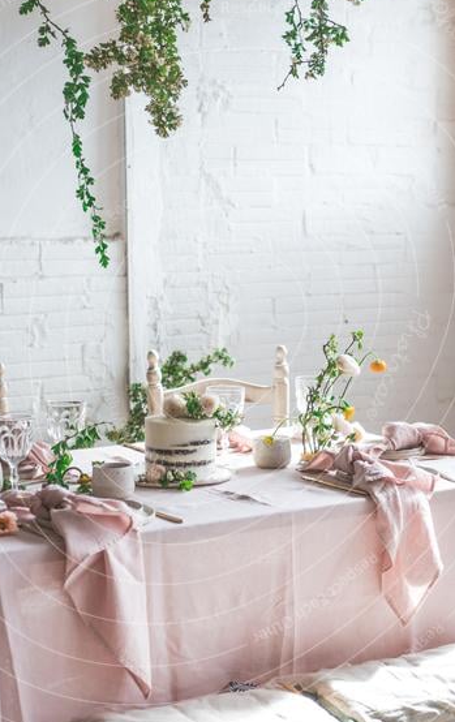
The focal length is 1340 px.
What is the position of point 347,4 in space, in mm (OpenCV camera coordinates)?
(444, -1319, 4972)

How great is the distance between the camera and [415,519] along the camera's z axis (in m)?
2.88

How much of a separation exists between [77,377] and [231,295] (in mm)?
665

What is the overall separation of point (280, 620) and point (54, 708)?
1.74 feet

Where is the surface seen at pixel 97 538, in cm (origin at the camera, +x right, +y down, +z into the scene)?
(-25, 34, 253)

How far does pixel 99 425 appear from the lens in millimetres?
4580

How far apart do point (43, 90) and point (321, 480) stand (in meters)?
1.93

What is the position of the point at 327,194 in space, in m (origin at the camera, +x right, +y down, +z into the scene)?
(0.37, -0.61, 4.96)

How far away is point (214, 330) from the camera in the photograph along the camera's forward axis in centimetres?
477

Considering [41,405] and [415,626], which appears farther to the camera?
[41,405]

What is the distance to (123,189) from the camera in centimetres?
454

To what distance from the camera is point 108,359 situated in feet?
14.9

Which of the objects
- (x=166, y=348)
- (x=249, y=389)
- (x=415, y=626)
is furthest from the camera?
(x=166, y=348)

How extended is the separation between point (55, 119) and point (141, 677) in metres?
2.35

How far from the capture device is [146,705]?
261 centimetres

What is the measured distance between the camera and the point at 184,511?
275 cm

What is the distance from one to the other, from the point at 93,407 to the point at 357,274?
46.6 inches

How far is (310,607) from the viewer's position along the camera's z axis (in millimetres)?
2805

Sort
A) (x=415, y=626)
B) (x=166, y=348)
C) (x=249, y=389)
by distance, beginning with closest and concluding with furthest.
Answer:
(x=415, y=626), (x=249, y=389), (x=166, y=348)

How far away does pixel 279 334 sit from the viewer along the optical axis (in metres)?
4.90

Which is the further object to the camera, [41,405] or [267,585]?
[41,405]

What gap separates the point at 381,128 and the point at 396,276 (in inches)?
22.4

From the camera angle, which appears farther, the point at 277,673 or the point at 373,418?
the point at 373,418
